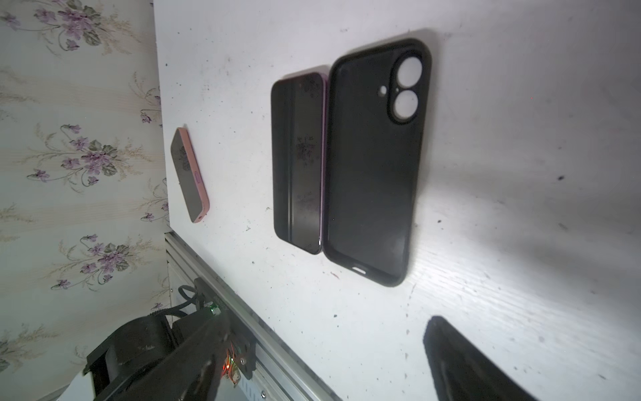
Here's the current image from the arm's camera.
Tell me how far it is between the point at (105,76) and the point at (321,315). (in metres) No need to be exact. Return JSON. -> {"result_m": 0.59}
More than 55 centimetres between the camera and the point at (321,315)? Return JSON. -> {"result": false}
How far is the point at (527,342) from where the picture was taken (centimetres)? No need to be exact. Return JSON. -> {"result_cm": 12}
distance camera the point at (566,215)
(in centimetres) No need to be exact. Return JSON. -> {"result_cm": 10}
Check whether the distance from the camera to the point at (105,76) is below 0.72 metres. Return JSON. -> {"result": true}
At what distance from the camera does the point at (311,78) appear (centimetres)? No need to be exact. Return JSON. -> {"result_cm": 18}
